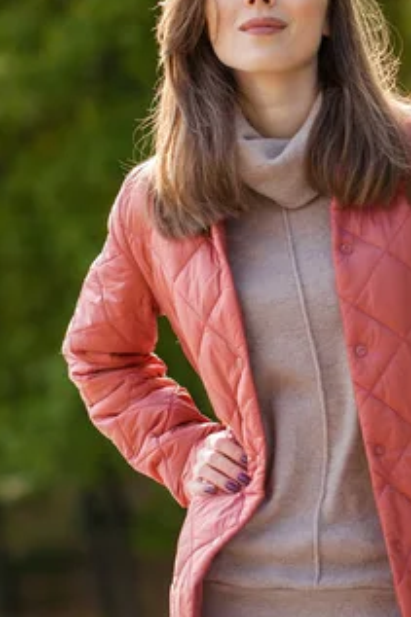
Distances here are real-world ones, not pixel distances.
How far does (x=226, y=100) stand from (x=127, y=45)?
60.5ft

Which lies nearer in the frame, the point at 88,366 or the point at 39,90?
the point at 88,366

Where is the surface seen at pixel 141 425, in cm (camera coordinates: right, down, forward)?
(-12, 22, 423)

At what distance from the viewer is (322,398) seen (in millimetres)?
3699

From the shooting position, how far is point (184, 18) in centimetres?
398

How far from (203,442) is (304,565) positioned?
1.21ft

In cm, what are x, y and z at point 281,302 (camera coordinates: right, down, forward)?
(12, -1, 374)

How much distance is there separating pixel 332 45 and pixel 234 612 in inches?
38.9

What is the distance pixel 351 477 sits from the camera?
3666 mm

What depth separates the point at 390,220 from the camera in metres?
3.68

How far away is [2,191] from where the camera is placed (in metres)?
24.1

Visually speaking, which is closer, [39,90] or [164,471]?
[164,471]

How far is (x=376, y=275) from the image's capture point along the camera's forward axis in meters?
3.63

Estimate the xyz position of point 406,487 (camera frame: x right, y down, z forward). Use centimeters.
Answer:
(31, 28, 358)

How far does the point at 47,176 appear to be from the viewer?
2261 centimetres

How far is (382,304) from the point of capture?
11.9ft

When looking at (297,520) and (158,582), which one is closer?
(297,520)

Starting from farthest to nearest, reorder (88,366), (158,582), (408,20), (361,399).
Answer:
1. (158,582)
2. (408,20)
3. (88,366)
4. (361,399)

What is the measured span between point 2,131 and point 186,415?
65.4 ft

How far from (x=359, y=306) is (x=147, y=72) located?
19.1 meters

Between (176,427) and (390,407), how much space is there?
0.70 m

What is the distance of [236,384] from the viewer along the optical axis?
3.76 metres

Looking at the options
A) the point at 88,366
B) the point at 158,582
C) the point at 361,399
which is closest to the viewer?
the point at 361,399
